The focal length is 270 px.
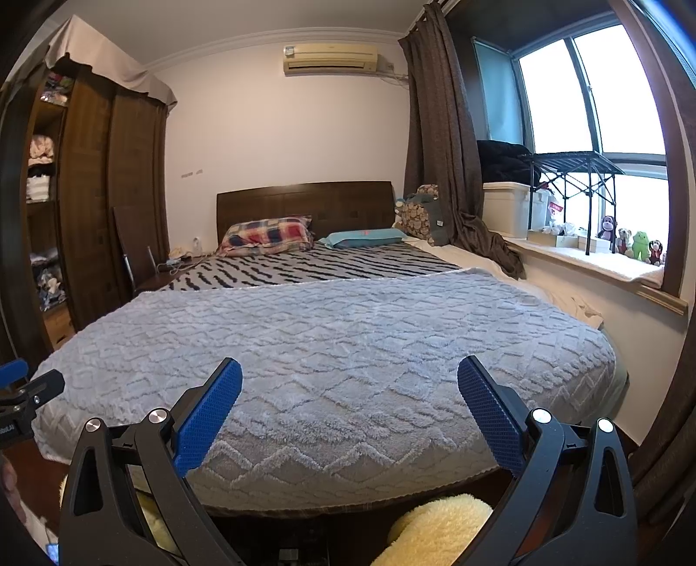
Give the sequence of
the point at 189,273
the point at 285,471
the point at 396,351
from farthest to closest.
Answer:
the point at 189,273, the point at 396,351, the point at 285,471

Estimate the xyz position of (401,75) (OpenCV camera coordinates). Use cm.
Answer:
(49.4, -193.8, 186.3)

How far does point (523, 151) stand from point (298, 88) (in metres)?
1.859

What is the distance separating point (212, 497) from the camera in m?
0.287

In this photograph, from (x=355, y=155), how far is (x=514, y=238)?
4.806ft

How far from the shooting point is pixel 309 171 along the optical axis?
6.804 ft

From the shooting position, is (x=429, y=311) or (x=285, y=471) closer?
(x=285, y=471)

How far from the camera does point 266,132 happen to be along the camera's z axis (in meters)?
1.928

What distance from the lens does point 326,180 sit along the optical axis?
2111 millimetres

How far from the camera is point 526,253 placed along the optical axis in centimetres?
108.2

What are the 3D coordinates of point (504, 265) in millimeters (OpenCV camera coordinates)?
(788, -105, 1178)

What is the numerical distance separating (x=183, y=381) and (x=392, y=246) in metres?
1.560

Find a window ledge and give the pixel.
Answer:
[609,265]

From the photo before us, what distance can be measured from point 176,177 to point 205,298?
1.787 meters

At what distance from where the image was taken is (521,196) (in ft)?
3.917

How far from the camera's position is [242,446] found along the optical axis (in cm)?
30.0

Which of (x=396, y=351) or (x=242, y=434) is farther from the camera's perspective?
(x=396, y=351)

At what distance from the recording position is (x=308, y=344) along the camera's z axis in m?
0.538
